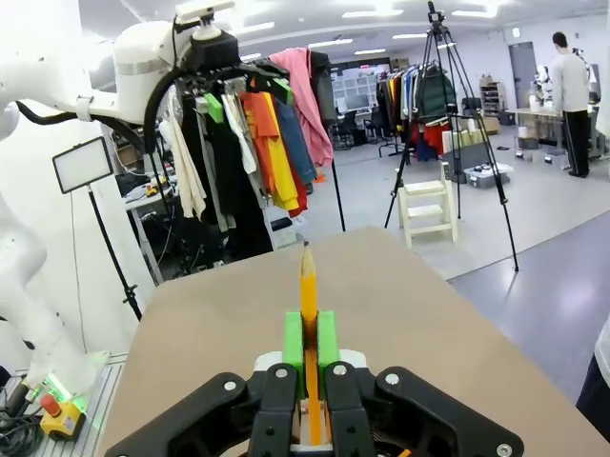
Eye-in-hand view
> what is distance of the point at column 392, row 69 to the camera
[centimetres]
555.3 cm
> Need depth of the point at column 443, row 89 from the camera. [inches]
122.7 in
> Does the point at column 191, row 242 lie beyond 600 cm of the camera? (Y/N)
N
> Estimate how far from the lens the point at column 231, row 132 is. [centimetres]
169.8 cm
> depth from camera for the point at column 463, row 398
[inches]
13.9 in
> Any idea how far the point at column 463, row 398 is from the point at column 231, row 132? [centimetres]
163.2 cm
